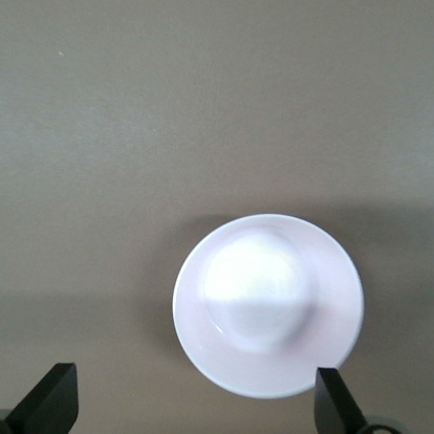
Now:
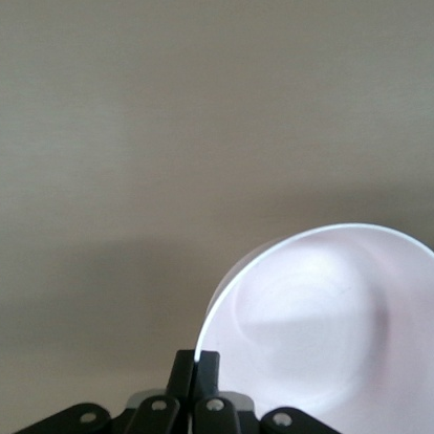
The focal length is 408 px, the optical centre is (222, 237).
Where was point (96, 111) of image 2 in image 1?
[349, 149]
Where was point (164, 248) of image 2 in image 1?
[396, 317]
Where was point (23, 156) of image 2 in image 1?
[254, 191]
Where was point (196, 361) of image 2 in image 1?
on the gripper
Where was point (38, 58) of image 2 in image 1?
[293, 79]
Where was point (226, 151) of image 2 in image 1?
out of view
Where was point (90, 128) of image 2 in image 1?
[338, 167]
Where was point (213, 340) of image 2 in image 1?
moved
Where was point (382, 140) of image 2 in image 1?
out of view
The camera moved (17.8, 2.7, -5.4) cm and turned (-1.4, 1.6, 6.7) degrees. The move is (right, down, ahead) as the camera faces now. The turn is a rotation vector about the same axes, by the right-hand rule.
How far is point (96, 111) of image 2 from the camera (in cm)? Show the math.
Match in image 1: (349, 149)
Lens distortion: small
With the camera's turn undone = (349, 149) rotated by (1.4, -1.6, -6.7) degrees = (326, 126)
Disparity in x = 326 - 96 = 230 px
Pixels from centre = 326 - 222 = 104 px
Depth = (focal length × move right - pixels from centre × move ahead) / disparity = (408 × 17.8 - 104 × (-5.4)) / 230 = (7262.4 - (-561.6)) / 230 = 7824 / 230 = 34.0 cm
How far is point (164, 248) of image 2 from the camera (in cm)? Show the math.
Match in image 1: (396, 317)
Lens distortion: small
With the camera's turn undone = (396, 317) rotated by (1.4, -1.6, -6.7) degrees = (389, 286)
Disparity in x = 389 - 164 = 225 px
Pixels from centre = 389 - 222 = 167 px
Depth = (focal length × move right - pixels from centre × move ahead) / disparity = (408 × 17.8 - 167 × (-5.4)) / 225 = (7262.4 - (-901.8)) / 225 = 8164.2 / 225 = 36.3 cm
